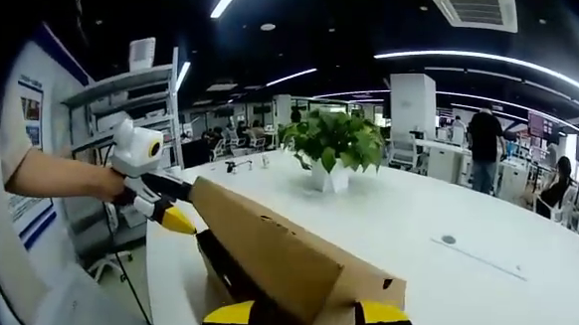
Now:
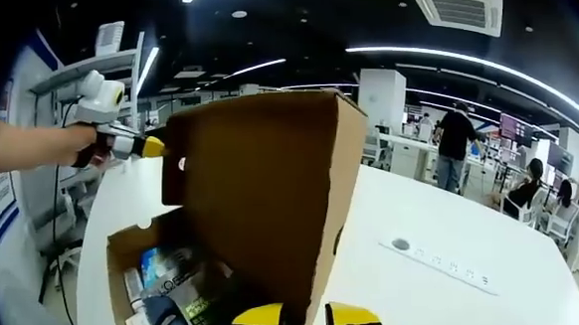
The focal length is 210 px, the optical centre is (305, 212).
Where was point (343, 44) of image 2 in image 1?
[371, 50]
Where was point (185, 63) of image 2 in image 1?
[217, 76]
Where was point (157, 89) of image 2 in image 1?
[191, 103]
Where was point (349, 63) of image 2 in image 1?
[379, 69]
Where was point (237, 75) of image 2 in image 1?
[269, 86]
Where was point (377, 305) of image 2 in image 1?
[434, 287]
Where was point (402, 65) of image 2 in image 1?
[430, 68]
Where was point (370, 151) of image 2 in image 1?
[407, 157]
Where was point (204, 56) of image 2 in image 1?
[235, 68]
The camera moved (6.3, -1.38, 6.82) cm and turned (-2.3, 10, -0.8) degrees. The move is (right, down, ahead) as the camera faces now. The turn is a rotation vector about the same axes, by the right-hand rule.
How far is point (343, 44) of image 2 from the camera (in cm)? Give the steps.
Match in image 1: (371, 50)
Lens distortion: too large to triangulate
Depth by eye ~ 320.5 cm
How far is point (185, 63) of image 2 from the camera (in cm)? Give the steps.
Match in image 1: (217, 76)
Lens distortion: too large to triangulate
Depth by eye ~ 375.4 cm
